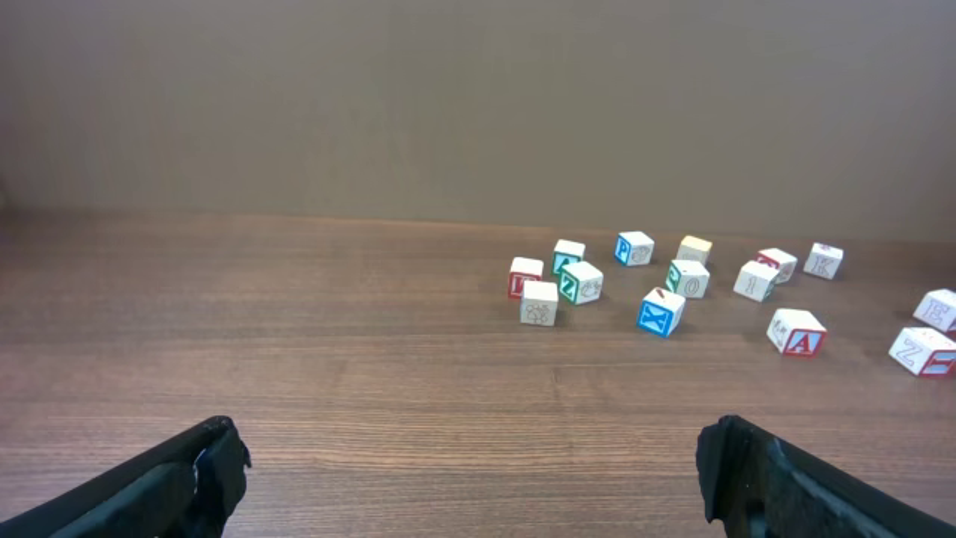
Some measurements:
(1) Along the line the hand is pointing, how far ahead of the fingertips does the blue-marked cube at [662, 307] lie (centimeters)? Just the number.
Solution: 30.0
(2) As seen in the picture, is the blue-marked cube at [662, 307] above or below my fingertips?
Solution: above
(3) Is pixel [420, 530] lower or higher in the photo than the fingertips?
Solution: lower
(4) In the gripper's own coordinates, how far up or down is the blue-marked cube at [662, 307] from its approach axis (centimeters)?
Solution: down by 14.5
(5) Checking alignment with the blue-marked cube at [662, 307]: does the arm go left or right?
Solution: right
